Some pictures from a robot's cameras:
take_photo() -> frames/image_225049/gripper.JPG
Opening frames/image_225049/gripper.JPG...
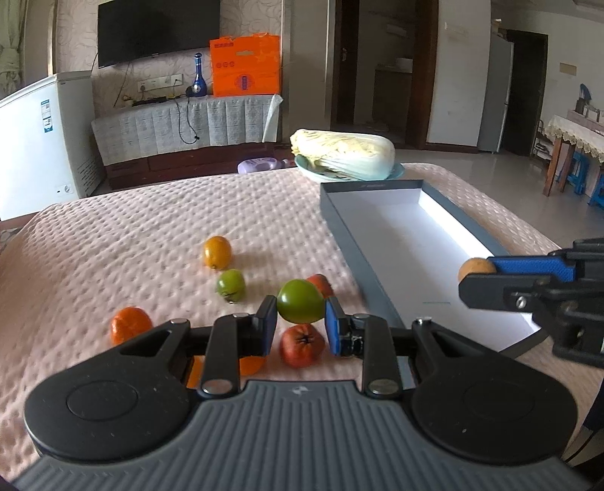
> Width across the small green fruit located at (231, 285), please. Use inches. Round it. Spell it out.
one inch
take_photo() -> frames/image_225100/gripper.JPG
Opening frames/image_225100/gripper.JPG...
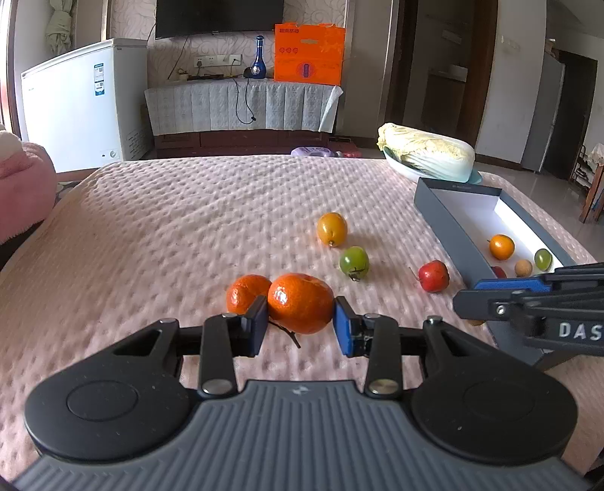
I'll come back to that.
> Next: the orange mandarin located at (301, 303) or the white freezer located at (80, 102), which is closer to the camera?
the orange mandarin
